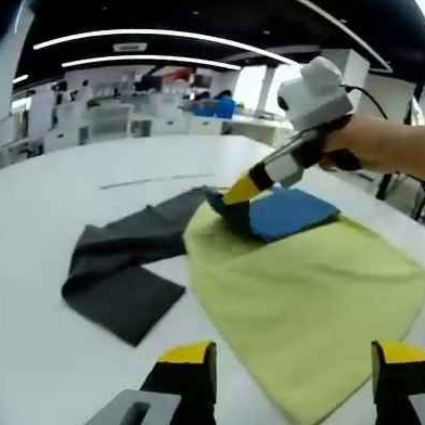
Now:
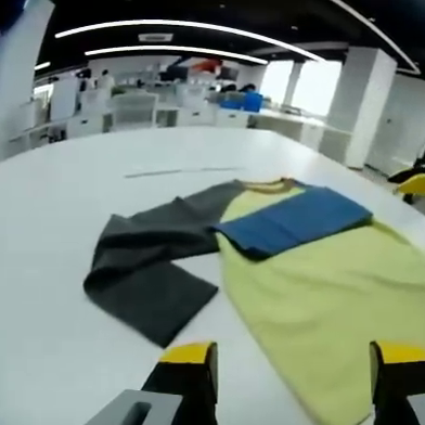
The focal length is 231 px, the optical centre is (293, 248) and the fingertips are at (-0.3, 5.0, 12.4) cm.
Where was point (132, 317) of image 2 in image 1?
[108, 320]
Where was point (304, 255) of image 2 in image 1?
[270, 253]
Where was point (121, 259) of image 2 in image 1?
[96, 265]
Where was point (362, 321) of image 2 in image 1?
[331, 315]
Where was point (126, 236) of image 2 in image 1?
[100, 244]
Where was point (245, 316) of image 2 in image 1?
[212, 314]
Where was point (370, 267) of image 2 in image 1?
[337, 262]
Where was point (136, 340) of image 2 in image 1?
[110, 343]
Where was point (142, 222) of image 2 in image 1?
[115, 231]
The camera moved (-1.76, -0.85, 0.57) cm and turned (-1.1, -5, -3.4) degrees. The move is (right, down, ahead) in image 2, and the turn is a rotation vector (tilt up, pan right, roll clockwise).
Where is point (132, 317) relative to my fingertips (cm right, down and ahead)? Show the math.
In image 1: (108, 320)
Lens distortion: too large to triangulate
Depth by eye ≈ 16.9 cm
Right of the camera ≈ -14.9 cm
Down from the camera ≈ 6.4 cm
Offset = (right, down, depth) - fingertips = (-14.9, 6.4, 16.9) - (-0.3, 5.0, 12.4) = (-14.6, 1.4, 4.5) cm
Would the fingertips close on that exact spot? no
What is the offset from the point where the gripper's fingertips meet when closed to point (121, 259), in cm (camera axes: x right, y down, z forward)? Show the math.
In image 1: (96, 265)
Lens distortion: noticeable, but triangulation still works here
With the camera's turn undone = (96, 265) rotated by (1.1, 5, 3.4) degrees = (128, 249)
Parallax in y = 249 - 259 = -10 px
Pixels from centre = 249 - 248 = 1 px
Depth = (focal length × move down - pixels from centre × move ahead) / parallax = (231 × (-0.85) - 1 × 0.57) / (-10) = (-196.35 - 0.57) / (-10) = -196.92 / (-10) = 19.7 cm
Right of the camera ≈ -18.4 cm
Down from the camera ≈ 1.2 cm
Offset = (right, down, depth) - fingertips = (-18.4, 1.2, 19.7) - (-0.3, 5.0, 12.4) = (-18.1, -3.8, 7.3) cm
Would the fingertips close on that exact spot? no
